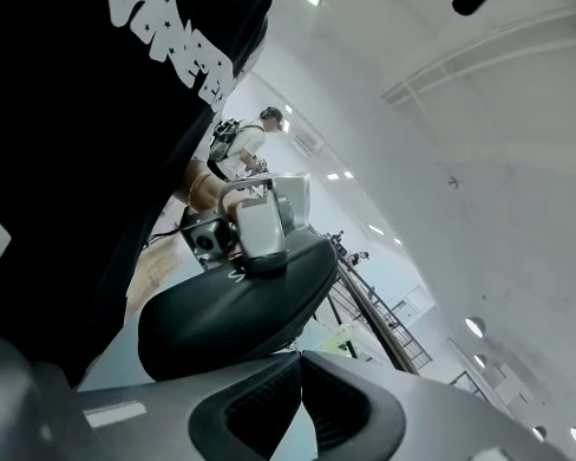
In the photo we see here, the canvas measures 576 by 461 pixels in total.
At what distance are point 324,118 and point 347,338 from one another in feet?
10.88

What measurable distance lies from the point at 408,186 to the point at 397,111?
1364mm

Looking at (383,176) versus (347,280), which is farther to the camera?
(383,176)

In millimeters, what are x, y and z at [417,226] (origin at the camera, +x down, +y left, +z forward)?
(-176, -2742, 3280)

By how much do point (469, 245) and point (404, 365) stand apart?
4.13 meters

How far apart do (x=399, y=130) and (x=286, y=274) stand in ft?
11.94

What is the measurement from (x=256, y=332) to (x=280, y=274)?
0.04 m

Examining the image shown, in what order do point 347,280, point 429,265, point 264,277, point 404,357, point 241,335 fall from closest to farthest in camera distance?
point 241,335 < point 264,277 < point 404,357 < point 347,280 < point 429,265

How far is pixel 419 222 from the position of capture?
3.23 m

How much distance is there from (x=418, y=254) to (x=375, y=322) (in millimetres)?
3775

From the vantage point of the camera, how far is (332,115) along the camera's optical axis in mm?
2831

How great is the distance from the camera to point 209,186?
255 millimetres

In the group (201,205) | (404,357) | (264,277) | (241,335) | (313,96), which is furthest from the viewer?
(313,96)

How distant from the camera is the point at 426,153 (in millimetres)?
2606

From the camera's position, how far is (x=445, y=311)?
4.07m

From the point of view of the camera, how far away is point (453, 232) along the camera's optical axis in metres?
2.92

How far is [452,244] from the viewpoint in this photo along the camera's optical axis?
3.04 meters

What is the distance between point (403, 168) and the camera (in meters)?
2.91

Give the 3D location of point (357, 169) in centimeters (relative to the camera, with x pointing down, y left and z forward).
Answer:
(-116.3, -125.8, 316.1)

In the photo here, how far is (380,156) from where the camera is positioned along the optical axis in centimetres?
295.6

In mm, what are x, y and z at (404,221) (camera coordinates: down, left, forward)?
(-258, -2441, 3350)

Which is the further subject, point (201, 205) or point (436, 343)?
point (436, 343)

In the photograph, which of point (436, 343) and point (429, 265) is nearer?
point (429, 265)
